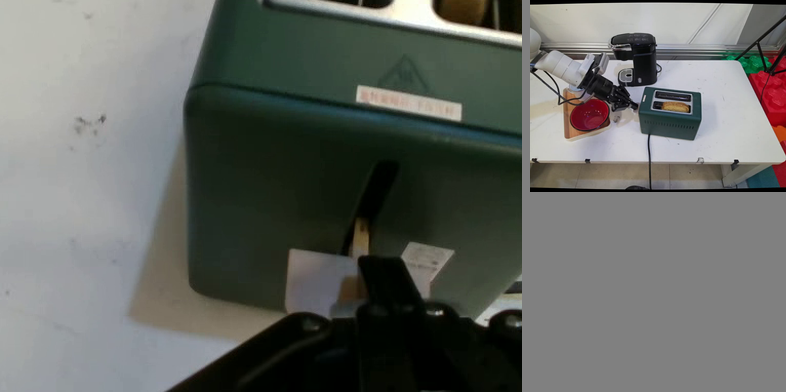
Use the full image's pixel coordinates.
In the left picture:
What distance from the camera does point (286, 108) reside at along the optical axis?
178mm

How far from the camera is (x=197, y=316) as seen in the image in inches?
12.50

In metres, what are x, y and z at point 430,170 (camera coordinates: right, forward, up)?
(0.050, 0.185, 0.008)

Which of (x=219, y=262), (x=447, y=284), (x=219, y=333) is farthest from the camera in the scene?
(x=219, y=333)

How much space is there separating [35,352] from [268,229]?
14.4 cm

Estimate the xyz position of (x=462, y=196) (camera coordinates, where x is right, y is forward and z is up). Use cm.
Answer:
(6.3, 19.3, 0.0)

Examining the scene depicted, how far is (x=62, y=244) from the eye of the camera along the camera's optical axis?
1.088 ft

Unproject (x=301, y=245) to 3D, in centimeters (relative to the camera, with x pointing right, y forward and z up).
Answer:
(1.6, 24.3, -2.0)

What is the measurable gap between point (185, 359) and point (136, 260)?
0.059 metres

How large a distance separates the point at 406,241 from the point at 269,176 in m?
0.060

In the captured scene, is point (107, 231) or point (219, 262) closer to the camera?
point (219, 262)

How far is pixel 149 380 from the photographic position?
30.1 cm

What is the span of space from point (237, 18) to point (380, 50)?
1.78 inches

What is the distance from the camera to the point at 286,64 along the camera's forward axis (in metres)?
0.183

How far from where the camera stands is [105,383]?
299mm

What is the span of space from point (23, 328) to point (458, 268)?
0.208 meters

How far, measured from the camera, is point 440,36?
0.629 ft

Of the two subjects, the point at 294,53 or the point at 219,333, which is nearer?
the point at 294,53

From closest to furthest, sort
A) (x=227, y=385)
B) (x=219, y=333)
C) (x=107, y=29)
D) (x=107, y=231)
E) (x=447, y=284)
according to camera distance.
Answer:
(x=227, y=385)
(x=447, y=284)
(x=219, y=333)
(x=107, y=231)
(x=107, y=29)

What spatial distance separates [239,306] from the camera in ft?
1.054

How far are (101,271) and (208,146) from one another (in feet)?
0.518

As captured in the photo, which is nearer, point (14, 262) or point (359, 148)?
point (359, 148)

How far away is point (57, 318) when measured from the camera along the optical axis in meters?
0.313
